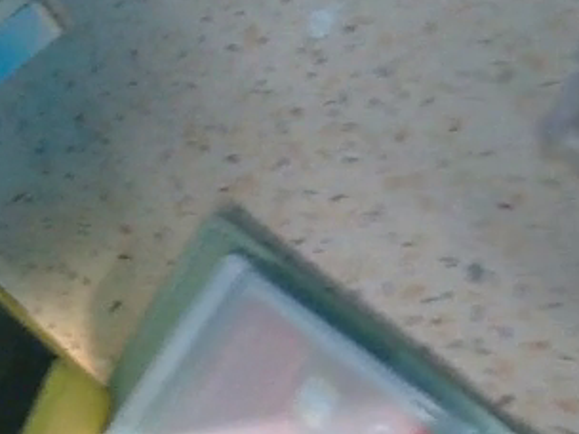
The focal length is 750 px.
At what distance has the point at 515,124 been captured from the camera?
177 mm

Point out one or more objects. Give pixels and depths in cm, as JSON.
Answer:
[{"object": "red card", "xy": [307, 394], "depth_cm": 17.6}]

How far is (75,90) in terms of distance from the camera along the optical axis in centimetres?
21.7

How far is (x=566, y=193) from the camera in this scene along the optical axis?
0.172 m

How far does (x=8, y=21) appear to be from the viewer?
5.80 inches

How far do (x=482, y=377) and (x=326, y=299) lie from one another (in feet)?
0.131

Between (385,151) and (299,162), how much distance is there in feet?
0.071

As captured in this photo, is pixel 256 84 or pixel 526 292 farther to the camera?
pixel 256 84

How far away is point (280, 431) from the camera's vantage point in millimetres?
177

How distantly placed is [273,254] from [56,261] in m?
0.068

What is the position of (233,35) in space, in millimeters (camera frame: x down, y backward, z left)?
(-49, -201, 15)

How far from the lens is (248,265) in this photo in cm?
19.4

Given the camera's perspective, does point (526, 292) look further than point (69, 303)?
No

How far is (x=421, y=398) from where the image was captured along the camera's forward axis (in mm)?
171

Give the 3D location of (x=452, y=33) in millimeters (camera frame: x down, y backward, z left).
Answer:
(-43, -183, -37)

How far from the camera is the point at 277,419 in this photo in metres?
0.178

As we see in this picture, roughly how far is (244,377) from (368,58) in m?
0.084
